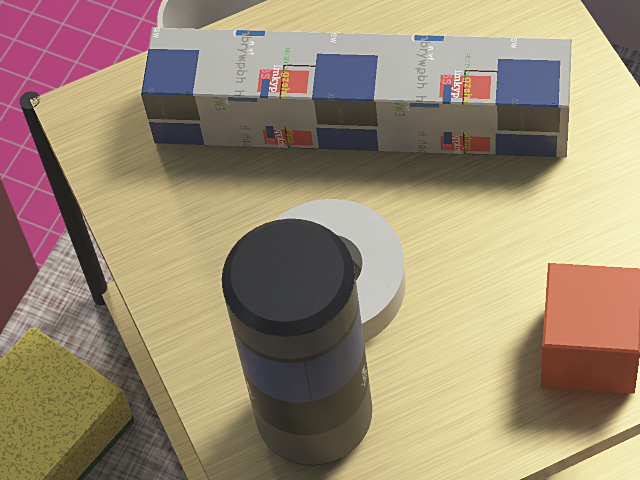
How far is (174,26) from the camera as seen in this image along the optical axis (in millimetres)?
1160

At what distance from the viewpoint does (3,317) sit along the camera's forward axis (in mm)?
2003

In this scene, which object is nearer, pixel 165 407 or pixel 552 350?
pixel 552 350

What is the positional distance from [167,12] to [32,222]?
111.3cm

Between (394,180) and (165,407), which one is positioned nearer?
(394,180)

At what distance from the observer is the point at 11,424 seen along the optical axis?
3.586ft

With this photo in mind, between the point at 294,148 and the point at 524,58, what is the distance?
122 mm

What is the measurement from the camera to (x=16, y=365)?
1111 millimetres

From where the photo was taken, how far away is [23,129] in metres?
2.293

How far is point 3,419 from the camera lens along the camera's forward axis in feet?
3.592

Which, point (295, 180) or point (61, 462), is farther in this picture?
point (61, 462)

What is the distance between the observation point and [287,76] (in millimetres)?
933

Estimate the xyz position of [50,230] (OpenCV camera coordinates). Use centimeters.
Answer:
(-30.4, -1.1, 222.1)

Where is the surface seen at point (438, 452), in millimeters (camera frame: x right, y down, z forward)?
(53, 95, 878)

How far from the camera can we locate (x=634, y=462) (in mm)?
1080

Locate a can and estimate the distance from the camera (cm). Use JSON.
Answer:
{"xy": [300, 339], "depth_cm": 77.0}

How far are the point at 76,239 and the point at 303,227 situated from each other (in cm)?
34.2

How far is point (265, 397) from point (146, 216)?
16.0cm
